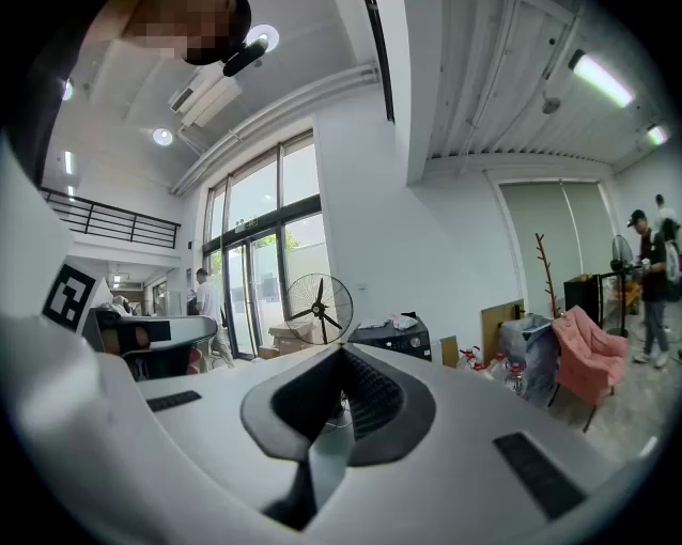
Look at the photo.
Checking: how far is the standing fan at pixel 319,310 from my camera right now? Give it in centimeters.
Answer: 175.4 cm.
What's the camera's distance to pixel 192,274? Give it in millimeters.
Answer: 3285 mm.
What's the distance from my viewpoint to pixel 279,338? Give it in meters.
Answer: 2.083 m.
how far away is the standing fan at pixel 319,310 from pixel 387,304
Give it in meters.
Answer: 0.812 m.
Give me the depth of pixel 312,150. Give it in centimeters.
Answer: 263.8 cm.
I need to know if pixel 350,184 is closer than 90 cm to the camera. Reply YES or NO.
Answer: NO.
